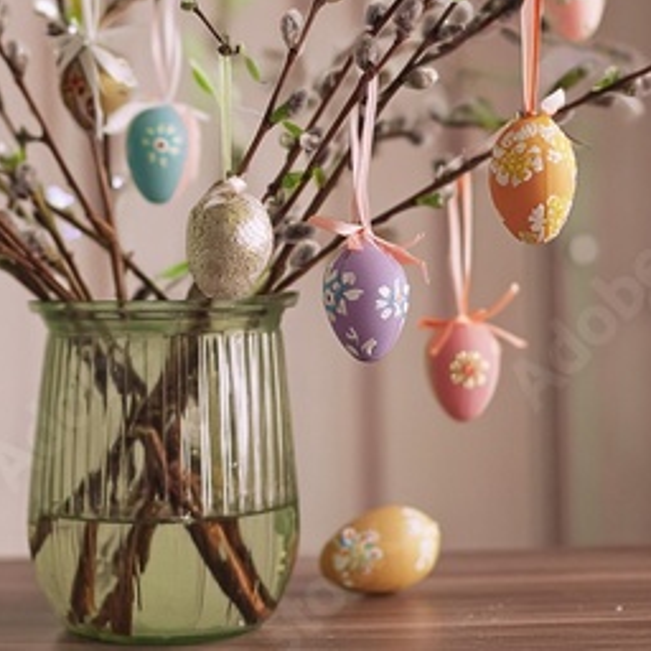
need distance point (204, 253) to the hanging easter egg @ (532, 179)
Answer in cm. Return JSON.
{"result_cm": 14.4}

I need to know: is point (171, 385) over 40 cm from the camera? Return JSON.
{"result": true}

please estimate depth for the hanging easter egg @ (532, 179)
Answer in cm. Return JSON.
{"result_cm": 93.1}

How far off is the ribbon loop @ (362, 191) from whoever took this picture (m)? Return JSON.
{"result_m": 0.947}

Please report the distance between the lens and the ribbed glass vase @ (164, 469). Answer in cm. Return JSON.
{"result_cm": 101.6}

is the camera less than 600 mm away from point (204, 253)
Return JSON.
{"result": false}

